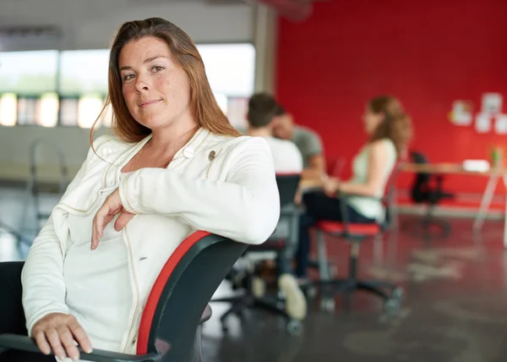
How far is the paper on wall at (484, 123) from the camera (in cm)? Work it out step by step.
Endpoints: (483, 112), (483, 133)
Physical size ≈ 33.2 cm
Size in pixels = 133 - 112 = 21 px
Focal length ≈ 600 px
Depth = focal length · physical size / size in pixels = 600 · 33.2 / 21 = 948.6 cm
